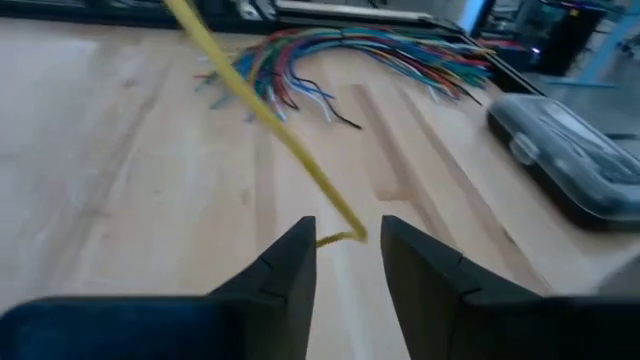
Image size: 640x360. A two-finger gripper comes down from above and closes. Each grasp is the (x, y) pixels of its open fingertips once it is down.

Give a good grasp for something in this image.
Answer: [[290, 173], [326, 163]]

